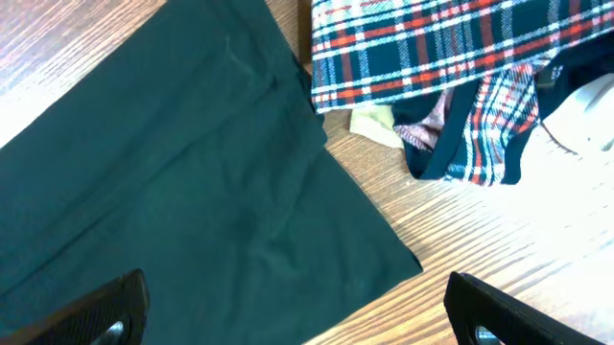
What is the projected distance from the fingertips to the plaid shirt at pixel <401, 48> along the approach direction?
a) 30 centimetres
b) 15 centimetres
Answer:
b)
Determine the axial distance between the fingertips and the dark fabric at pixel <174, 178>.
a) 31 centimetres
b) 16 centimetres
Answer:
b)
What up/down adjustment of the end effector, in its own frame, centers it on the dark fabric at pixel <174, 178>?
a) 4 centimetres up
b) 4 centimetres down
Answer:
b)
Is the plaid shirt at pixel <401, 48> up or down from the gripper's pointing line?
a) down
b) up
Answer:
b)
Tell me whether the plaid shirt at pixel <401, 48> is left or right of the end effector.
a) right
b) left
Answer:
a)
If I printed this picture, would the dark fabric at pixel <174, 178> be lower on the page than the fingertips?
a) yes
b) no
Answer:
b)
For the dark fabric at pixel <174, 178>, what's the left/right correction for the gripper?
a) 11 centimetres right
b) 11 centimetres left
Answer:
b)
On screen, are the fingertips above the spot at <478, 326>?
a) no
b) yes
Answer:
b)
